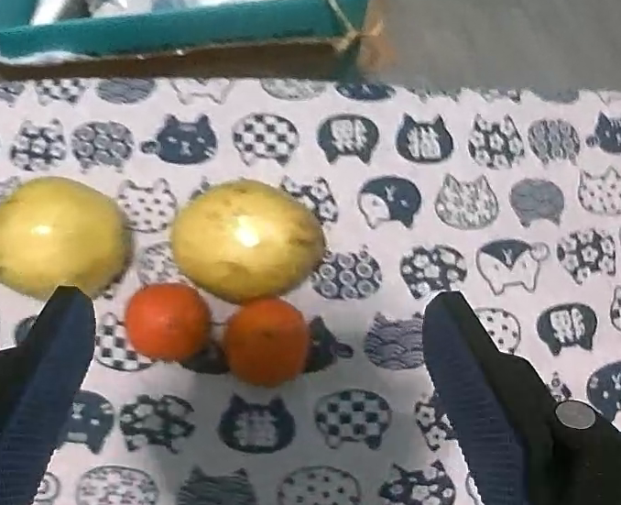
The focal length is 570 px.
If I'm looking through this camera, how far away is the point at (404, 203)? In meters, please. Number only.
0.355
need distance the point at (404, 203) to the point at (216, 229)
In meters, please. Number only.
0.131
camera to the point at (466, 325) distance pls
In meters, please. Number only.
0.103
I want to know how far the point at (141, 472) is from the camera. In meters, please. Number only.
0.276
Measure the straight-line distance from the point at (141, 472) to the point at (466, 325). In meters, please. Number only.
0.232
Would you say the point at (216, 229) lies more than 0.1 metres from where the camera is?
yes
